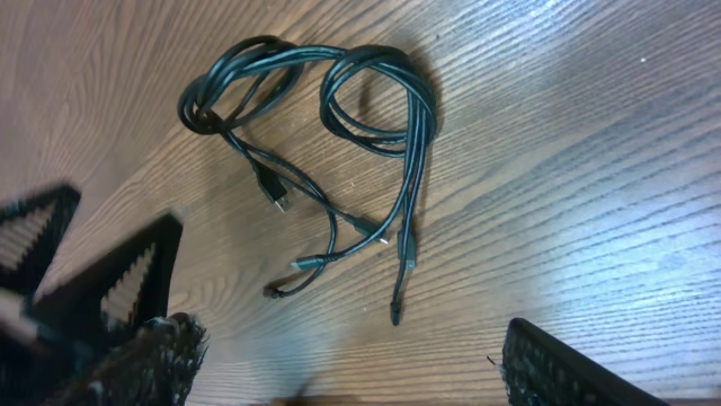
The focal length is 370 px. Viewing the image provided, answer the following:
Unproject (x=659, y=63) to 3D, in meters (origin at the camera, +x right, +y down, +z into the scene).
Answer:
(0.151, -0.068, 0.181)

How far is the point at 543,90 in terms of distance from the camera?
20.9 cm

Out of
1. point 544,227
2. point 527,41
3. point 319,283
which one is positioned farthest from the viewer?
point 319,283

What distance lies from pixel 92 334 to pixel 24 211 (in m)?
0.113

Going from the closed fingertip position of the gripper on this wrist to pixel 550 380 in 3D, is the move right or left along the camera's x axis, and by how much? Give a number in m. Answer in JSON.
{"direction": "right", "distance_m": 0.040}

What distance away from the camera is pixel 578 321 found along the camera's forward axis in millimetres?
252

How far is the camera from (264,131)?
0.319 m

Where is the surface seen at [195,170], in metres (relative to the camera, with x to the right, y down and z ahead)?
(-0.171, -0.032, 0.386)

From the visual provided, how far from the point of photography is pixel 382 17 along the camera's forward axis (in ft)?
0.770

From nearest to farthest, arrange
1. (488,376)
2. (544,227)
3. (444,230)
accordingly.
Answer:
(544,227), (444,230), (488,376)

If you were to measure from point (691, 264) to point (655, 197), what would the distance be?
4.5cm

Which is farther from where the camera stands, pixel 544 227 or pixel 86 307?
pixel 544 227

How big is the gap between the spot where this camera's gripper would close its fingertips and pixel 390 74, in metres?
0.169

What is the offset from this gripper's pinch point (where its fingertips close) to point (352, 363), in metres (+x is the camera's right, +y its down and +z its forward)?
(-0.005, 0.138, 0.292)

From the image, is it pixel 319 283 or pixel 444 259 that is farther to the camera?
pixel 319 283

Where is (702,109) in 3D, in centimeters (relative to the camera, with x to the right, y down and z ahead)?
(17.1, -4.5, 18.0)

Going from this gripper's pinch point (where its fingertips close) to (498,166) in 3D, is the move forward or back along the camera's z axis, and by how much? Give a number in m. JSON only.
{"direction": "forward", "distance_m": 0.142}

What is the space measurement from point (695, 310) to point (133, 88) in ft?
1.643

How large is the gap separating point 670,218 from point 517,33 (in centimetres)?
13.5

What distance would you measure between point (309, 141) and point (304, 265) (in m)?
0.125

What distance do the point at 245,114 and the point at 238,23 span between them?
0.237 ft

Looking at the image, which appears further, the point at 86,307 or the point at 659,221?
the point at 659,221

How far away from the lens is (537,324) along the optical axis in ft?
0.877

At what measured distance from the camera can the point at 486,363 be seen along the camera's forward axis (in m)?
0.304

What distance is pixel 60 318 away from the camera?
0.503 feet

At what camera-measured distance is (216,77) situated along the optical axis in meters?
0.242

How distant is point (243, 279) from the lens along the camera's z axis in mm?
419
